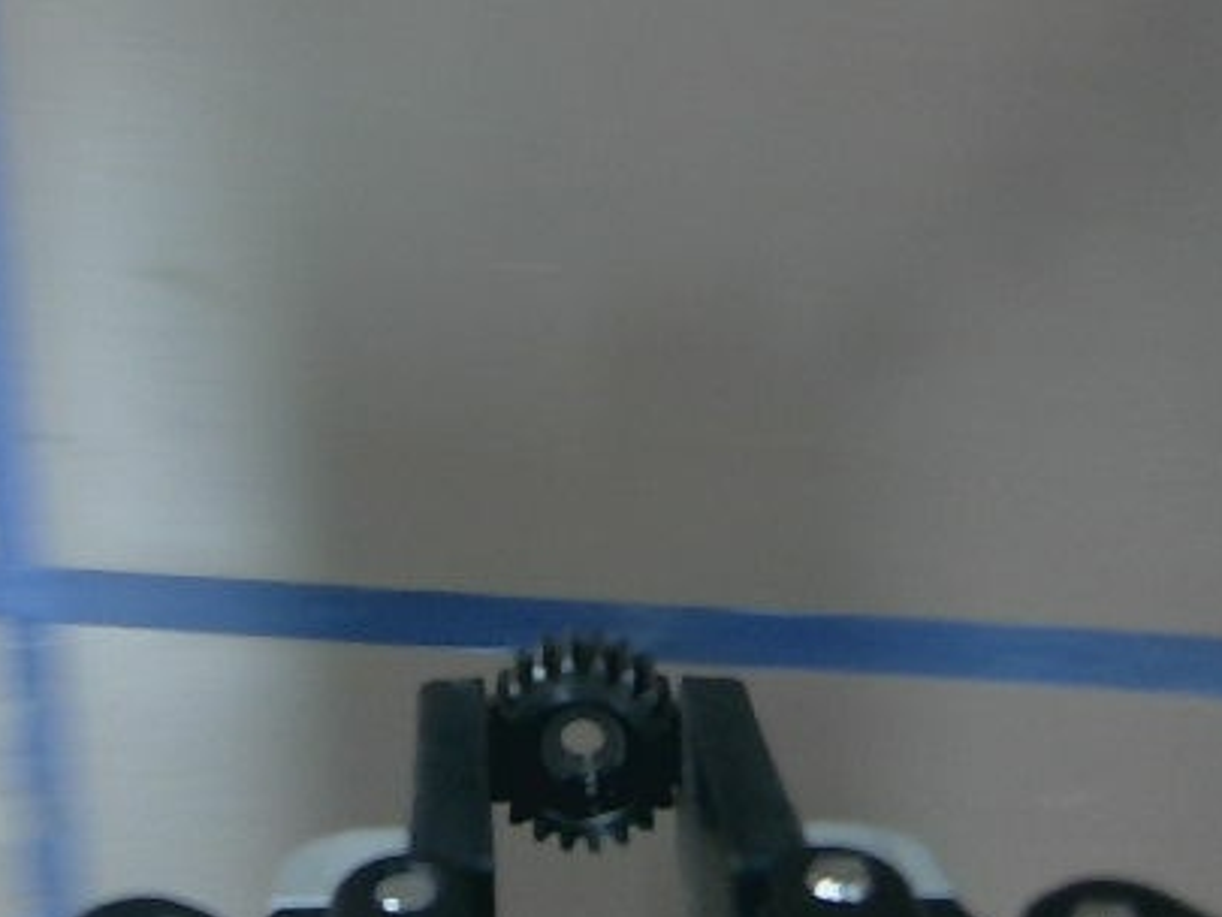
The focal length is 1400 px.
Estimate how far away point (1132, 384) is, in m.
0.20
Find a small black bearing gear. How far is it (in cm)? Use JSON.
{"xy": [580, 710], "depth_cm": 14.4}
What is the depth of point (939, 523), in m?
0.20
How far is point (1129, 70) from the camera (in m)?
0.19
